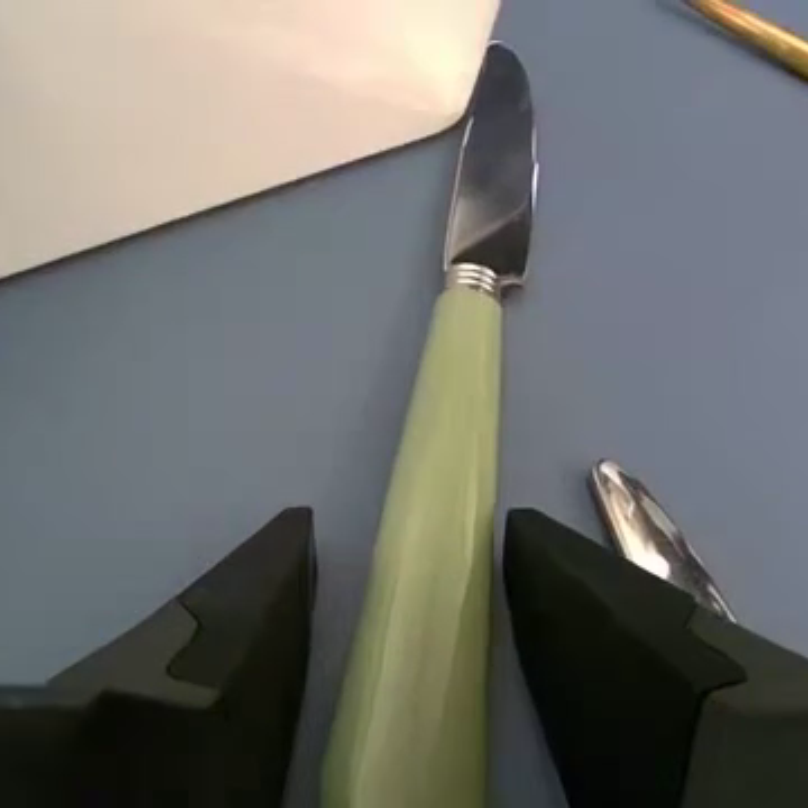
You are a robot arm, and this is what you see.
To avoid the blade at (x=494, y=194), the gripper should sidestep left.
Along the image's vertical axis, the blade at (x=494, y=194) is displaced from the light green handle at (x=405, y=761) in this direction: up.
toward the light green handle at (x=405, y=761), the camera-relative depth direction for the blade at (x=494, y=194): closer
